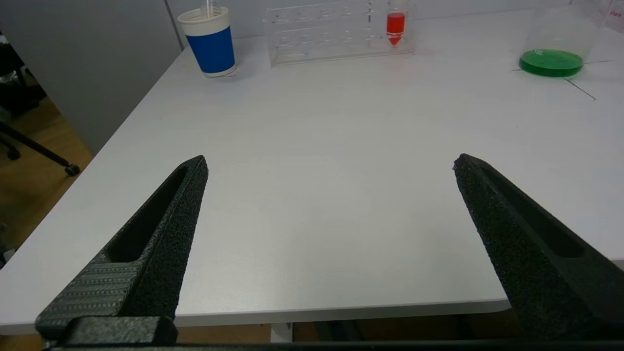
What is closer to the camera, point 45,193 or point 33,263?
point 33,263

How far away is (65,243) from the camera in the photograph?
283 millimetres

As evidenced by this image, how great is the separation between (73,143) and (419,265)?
221.7 cm

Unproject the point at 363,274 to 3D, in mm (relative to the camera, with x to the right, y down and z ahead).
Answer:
(40, 74, 229)

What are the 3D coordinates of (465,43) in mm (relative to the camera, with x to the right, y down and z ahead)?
(264, -218, 524)

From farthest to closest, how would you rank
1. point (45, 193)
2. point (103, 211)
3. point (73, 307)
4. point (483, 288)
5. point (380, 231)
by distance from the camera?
point (45, 193) → point (103, 211) → point (380, 231) → point (483, 288) → point (73, 307)

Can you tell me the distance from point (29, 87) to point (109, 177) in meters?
2.707

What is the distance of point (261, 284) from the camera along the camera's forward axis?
23.2 cm

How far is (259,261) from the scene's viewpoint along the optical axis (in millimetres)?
247

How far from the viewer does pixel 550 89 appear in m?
0.389

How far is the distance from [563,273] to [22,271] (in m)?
0.363

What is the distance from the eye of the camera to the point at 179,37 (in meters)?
0.731

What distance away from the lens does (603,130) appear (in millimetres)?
320

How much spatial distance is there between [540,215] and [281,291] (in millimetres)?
180

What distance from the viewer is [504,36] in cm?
52.9

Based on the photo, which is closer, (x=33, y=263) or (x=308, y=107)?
(x=33, y=263)

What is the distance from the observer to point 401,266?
0.755 ft

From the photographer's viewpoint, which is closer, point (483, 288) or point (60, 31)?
point (483, 288)

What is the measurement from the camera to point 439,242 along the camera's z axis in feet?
0.795

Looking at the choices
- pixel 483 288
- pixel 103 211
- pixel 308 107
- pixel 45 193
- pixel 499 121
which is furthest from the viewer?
pixel 45 193

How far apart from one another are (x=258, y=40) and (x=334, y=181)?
46.2 cm

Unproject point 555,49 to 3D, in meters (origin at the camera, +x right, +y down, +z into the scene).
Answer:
(0.326, -0.163, 0.410)

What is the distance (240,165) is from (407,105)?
0.721ft
